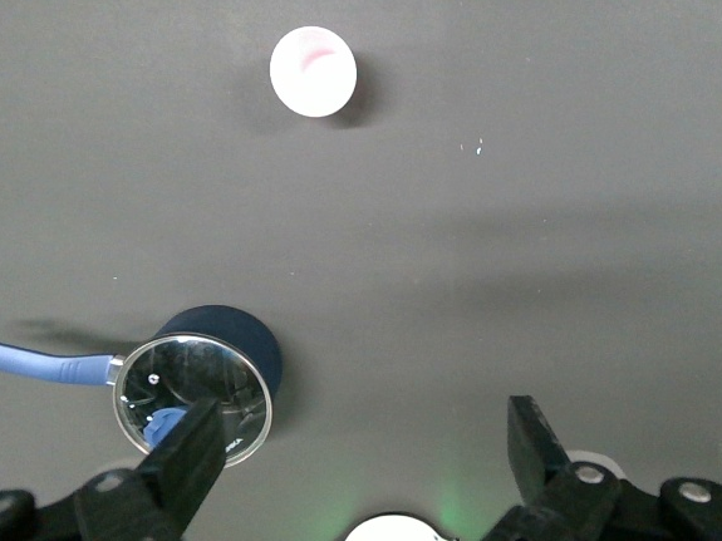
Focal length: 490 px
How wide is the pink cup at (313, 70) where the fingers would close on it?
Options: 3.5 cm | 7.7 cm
7.7 cm

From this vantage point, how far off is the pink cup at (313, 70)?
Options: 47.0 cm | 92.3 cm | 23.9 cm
47.0 cm

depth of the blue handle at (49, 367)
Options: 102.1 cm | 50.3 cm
50.3 cm

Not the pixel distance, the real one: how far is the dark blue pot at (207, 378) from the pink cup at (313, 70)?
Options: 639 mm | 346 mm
346 mm

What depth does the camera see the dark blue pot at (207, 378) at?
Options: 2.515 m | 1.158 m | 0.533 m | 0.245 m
0.533 m

